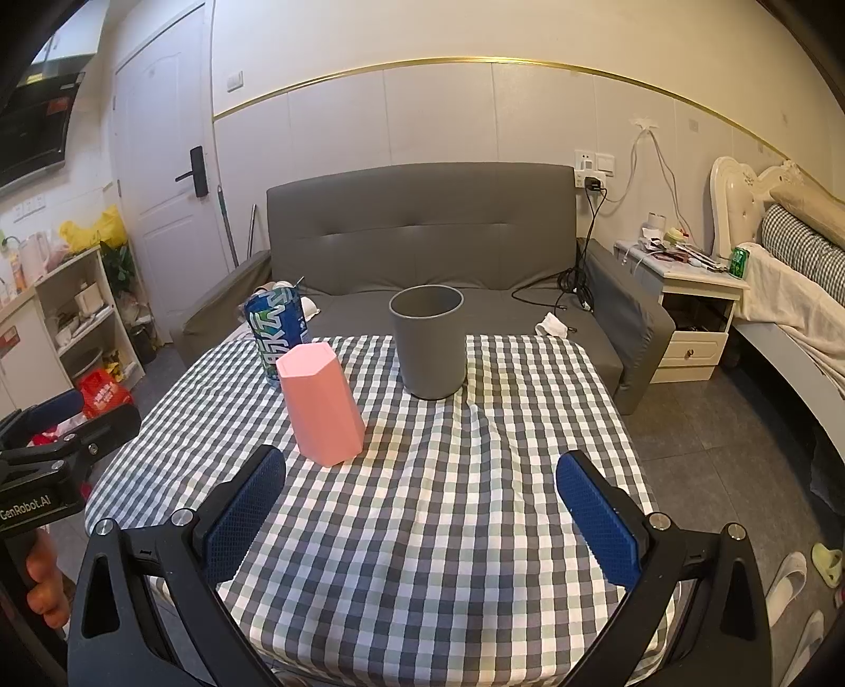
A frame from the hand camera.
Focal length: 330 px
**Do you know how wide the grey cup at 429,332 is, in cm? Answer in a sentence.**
A gripper closing on the grey cup at 429,332 needs an opening of about 6.7 cm.

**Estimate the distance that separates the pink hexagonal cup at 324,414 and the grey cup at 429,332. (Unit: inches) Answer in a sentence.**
The actual distance between the pink hexagonal cup at 324,414 and the grey cup at 429,332 is close to 4.5 in.

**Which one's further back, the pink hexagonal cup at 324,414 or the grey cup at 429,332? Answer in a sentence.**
Checking the pink hexagonal cup at 324,414 against the grey cup at 429,332, the farther from the camera turns out to be the grey cup.

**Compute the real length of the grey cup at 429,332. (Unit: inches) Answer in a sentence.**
Physically, the grey cup at 429,332 is about 4.6 in in length.

